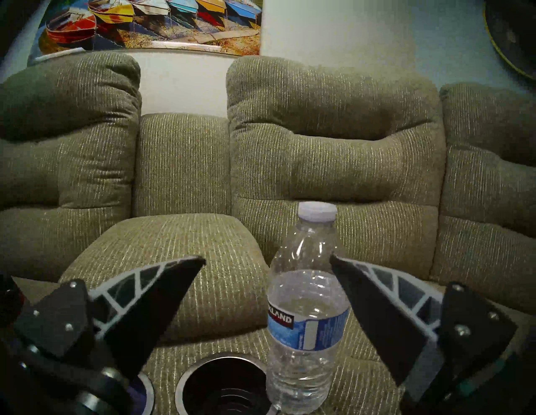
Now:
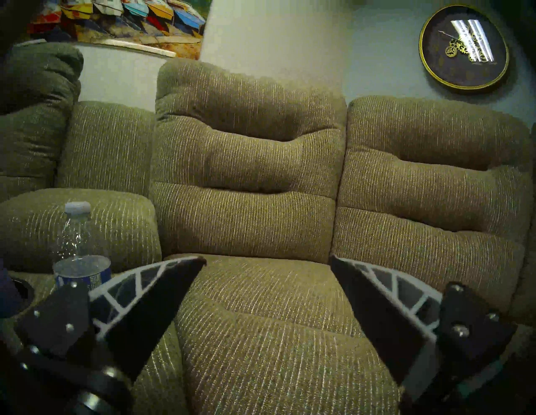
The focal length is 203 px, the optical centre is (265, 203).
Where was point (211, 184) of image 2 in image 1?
[298, 195]
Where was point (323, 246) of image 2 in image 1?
[426, 263]
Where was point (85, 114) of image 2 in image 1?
[155, 130]
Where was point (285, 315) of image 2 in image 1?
hidden
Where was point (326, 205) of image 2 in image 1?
[432, 216]
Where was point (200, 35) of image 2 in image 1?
[258, 26]
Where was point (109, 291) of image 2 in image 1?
on the gripper
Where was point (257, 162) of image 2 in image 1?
[351, 169]
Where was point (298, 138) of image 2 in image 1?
[394, 136]
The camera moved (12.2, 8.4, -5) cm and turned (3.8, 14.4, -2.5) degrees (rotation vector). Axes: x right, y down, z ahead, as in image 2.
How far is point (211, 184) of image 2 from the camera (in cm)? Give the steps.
Same point in image 1: (298, 195)
Lens distortion: small
With the camera's turn undone = (298, 195) rotated by (-3.8, -14.4, 2.5) degrees = (247, 209)
Disparity in x = 247 − 211 = 36 px
Pixels from centre = 247 − 265 = -18 px
Depth = (focal length × move right − pixels from centre × move ahead) ÷ disparity = (203 × 12.2 − (-18) × (-5)) ÷ 36 = (2476.6 − 90) ÷ 36 = 2386.6 ÷ 36 = 66.3 cm
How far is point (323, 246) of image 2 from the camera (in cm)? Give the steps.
Same point in image 1: (426, 263)
Lens distortion: too large to triangulate
Estimated depth ≈ 66.6 cm
